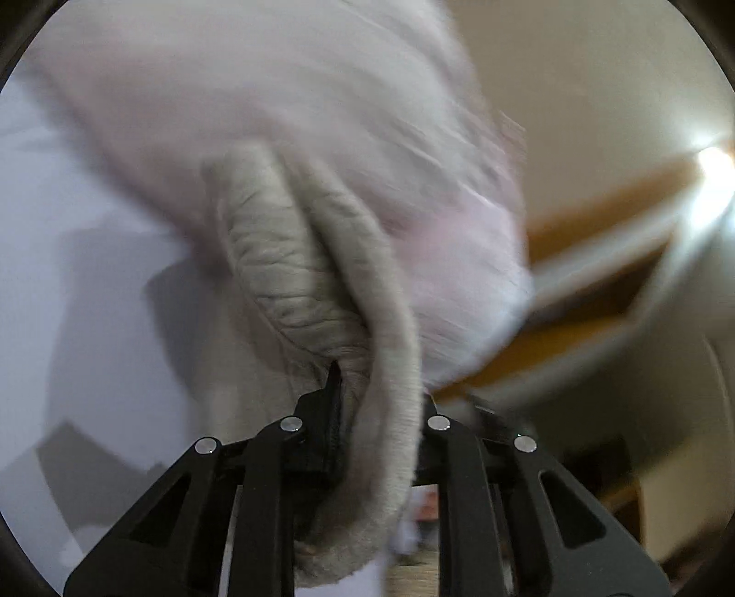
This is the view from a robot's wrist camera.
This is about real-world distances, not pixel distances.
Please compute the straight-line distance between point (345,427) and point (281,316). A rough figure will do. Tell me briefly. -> About 2 in, straight-line.
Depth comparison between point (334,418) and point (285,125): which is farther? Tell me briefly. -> Point (285,125), I'd say.
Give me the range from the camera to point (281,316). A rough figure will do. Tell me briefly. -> 4 in.
